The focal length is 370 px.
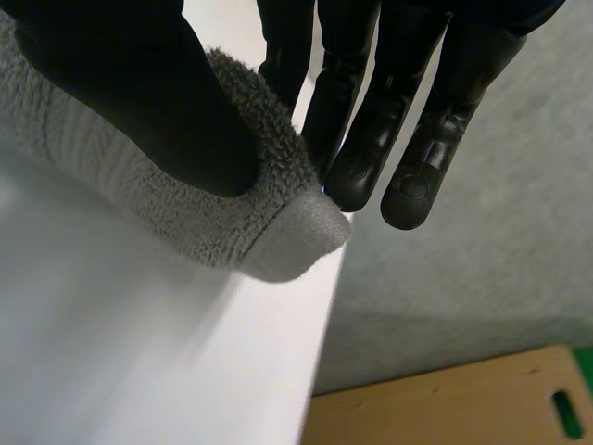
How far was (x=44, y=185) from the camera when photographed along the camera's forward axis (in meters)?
0.17

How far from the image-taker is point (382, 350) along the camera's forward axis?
0.93 m

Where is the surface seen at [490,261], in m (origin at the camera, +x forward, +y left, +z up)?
(0.715, -0.389, -0.084)

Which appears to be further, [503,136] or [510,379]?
[510,379]

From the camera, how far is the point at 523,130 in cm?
57.6

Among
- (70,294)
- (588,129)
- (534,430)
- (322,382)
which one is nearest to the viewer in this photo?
(70,294)

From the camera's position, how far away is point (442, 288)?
2.556ft

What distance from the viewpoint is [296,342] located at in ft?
0.96

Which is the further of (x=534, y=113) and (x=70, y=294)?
(x=534, y=113)

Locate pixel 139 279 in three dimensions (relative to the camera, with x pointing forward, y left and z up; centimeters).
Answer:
(19.9, 8.4, -3.3)

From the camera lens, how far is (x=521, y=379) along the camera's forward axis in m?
0.78

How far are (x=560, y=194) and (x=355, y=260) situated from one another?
389 millimetres

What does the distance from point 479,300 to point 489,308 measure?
30 millimetres

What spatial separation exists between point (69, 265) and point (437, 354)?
902 mm

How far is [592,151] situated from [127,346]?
0.69 metres

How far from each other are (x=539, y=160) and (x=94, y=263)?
2.170 feet

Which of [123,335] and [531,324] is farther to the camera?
[531,324]

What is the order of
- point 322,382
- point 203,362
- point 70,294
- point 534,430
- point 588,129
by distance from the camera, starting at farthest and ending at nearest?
1. point 322,382
2. point 534,430
3. point 588,129
4. point 203,362
5. point 70,294

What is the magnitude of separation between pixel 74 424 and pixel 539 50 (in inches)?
26.07

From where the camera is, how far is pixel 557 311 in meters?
0.73

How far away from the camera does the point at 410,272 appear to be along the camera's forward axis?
2.546 feet

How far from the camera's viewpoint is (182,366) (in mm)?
200

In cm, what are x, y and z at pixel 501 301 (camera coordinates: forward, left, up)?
(76.0, -43.7, -17.3)
